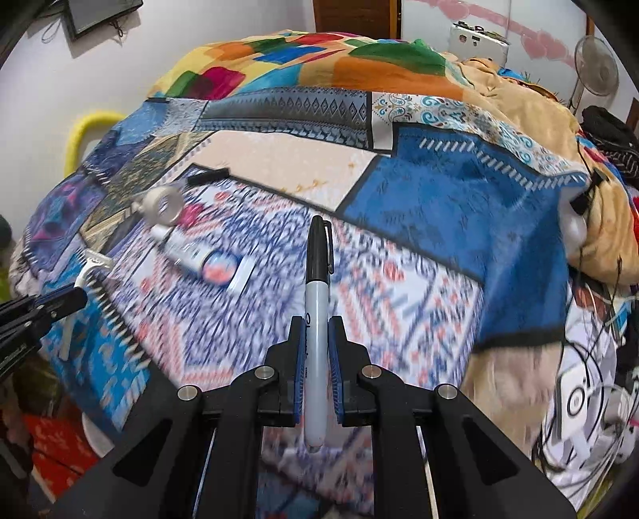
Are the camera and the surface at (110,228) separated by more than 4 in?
Yes.
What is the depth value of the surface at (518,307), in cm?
Approximately 13.2 cm.
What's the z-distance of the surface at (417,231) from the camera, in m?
0.175 m or so.
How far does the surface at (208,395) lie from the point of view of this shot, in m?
Looks like 0.066 m.
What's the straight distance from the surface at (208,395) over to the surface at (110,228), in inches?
approx 11.0 in
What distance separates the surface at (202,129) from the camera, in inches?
Close to 16.9 in.
